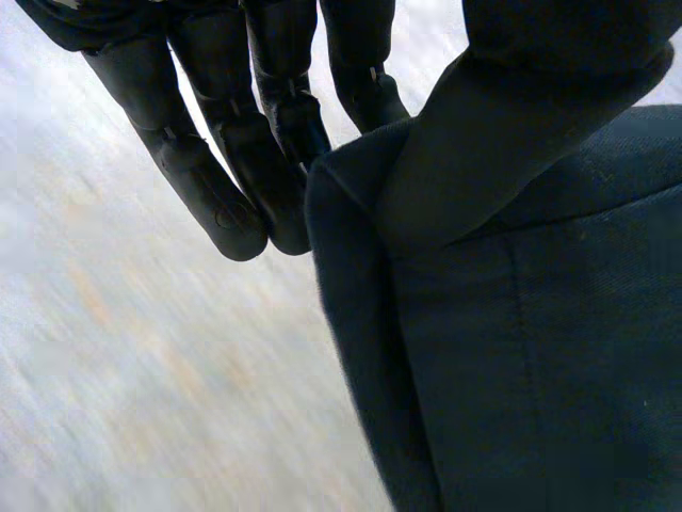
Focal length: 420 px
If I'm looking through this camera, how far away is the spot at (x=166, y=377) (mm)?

about 482 millimetres

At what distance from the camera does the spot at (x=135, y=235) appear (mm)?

about 516 millimetres

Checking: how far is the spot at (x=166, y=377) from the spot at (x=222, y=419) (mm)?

about 81 millimetres

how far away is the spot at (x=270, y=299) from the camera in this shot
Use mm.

about 504 millimetres

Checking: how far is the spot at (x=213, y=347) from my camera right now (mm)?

about 490 millimetres

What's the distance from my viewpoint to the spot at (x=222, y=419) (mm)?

about 474 millimetres

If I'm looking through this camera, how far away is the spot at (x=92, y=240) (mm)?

about 512 millimetres

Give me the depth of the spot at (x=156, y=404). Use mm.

about 475 millimetres

